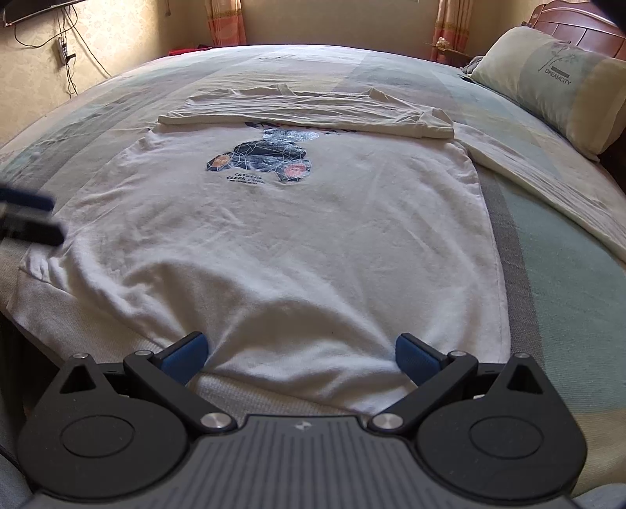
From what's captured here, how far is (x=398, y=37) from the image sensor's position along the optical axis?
170.1 cm

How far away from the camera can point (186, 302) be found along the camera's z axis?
0.16 metres

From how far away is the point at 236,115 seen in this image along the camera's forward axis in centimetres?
34.2

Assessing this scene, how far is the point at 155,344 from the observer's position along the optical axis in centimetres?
14.4

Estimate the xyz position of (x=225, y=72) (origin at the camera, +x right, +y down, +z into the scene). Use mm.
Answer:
(-196, -499, 600)

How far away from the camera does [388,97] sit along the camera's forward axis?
415 mm

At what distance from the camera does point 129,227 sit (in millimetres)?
208

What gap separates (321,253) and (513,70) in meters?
0.95

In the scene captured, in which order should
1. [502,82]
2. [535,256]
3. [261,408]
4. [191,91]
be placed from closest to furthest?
[261,408] → [535,256] → [191,91] → [502,82]

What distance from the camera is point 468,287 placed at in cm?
16.7

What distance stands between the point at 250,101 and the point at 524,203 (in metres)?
0.41

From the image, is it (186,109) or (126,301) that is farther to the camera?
(186,109)

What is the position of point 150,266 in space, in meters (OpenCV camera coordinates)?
(-0.102, -0.002, 0.176)

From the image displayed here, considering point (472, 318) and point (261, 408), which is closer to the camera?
point (261, 408)

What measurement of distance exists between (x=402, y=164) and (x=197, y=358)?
0.25 metres

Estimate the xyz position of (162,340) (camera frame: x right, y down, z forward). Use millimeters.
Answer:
(-78, 40, 146)

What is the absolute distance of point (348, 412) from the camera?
0.12 meters

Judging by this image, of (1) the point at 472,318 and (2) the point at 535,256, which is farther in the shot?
(2) the point at 535,256

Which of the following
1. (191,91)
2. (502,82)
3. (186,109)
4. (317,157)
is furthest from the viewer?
(502,82)

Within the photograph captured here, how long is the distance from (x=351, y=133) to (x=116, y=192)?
0.27m

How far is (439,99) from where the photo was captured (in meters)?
0.47

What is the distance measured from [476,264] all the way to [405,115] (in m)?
0.27

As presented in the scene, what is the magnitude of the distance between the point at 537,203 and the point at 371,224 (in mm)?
220
